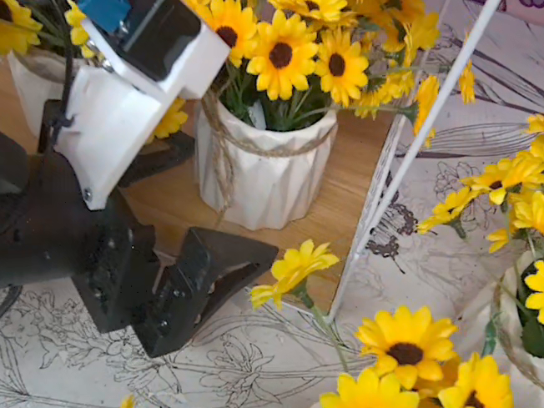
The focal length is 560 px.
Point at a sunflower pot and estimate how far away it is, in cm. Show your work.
Pixel: (261, 172)
Edges: (195, 157), (323, 173)
Size in the image = √((323 - 195)² + (173 - 157)²) = 129 px
Actual size ≈ 8.2 cm
Distance = focal length · actual size / size in the image = 560 · 8.2 / 129 = 35.6 cm
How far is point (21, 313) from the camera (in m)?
0.343
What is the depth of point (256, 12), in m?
0.285
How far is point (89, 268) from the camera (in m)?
0.275
